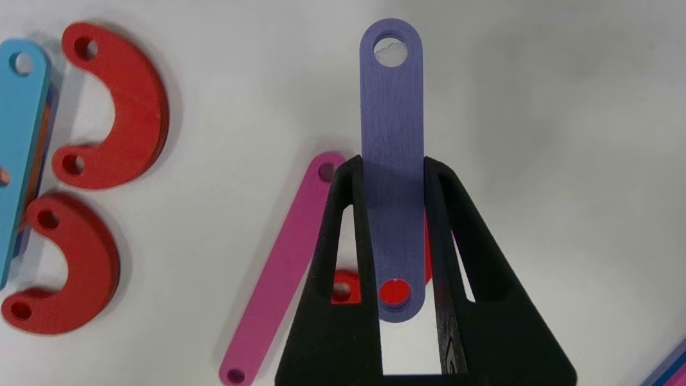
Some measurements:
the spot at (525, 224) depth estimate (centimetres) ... 18.7
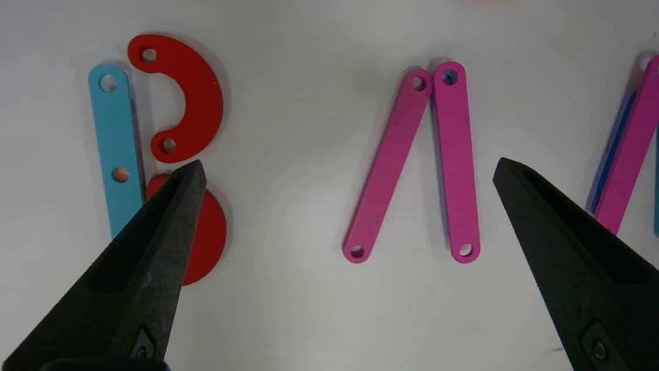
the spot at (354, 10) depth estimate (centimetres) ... 22.3
